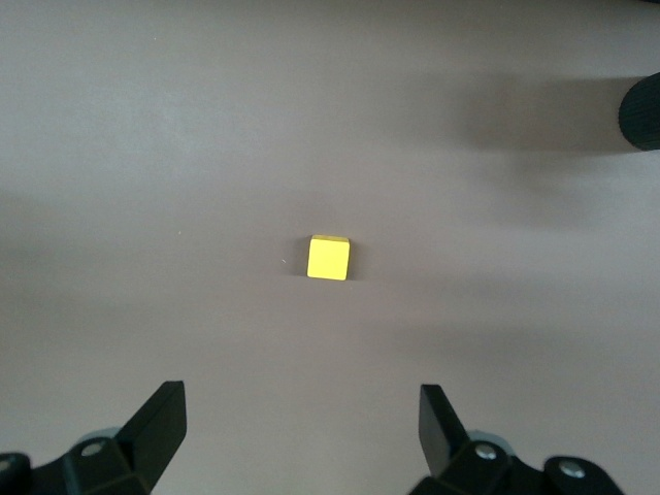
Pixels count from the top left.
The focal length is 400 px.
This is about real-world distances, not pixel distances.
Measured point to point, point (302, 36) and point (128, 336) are 48 cm apart.
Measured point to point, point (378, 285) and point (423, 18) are 35 cm apart.
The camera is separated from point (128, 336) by 58 cm.
